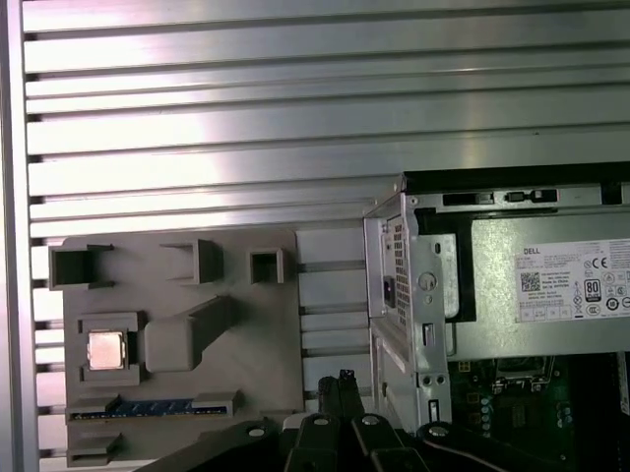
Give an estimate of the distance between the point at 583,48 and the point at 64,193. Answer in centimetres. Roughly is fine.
around 52 cm
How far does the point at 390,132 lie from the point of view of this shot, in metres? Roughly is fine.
around 0.37 m
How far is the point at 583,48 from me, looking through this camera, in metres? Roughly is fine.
around 0.38 m
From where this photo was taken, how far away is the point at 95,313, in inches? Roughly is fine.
around 14 in
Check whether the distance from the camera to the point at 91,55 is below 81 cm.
yep
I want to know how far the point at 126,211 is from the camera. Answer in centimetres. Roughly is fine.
around 37 cm
